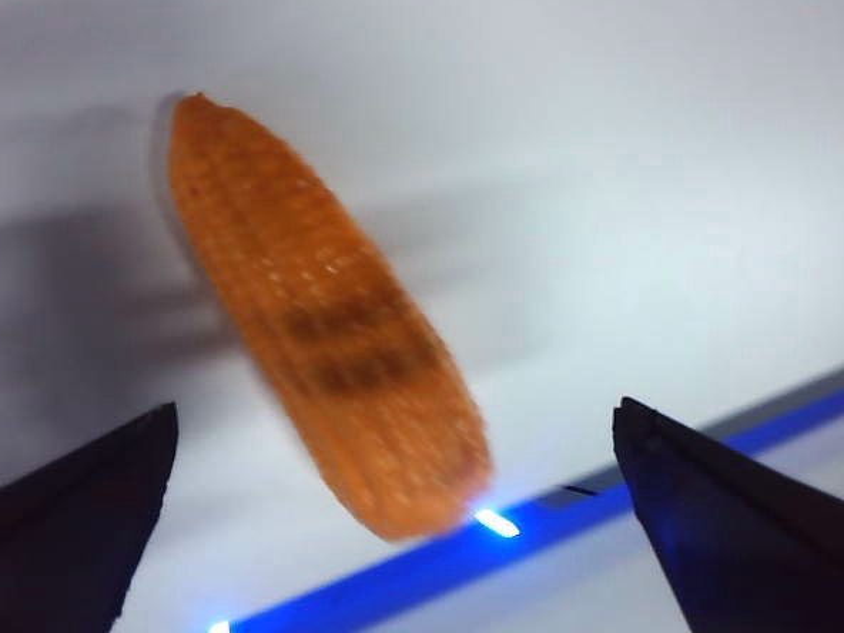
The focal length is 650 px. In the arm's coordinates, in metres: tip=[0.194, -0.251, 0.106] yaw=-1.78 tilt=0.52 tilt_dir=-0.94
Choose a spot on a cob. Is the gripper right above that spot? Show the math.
Cob: at (324, 355)
Where the gripper would land: (358, 403)
Error right in the picture: about -0.008 m
Error up in the picture: about 0.012 m
Picture right, in the arm's axes = (cos(yaw), sin(yaw)) = (cos(-1.78), sin(-1.78)) = (-0.208, -0.978)
Picture up, in the arm's axes = (-sin(yaw), cos(yaw)) = (0.978, -0.208)
Move = error right * picture right + error up * picture up = -0.008 * (-0.208, -0.978) + 0.012 * (0.978, -0.208) = (0.013, 0.005) m
Goal = tip + move = (0.194, -0.251) + (0.013, 0.005) = (0.207, -0.246) m
Distance to move = sqrt(0.013^2 + 0.005^2) = 0.014 m
Lined up (within 0.02 m)? 0.014 < 0.02, so yes
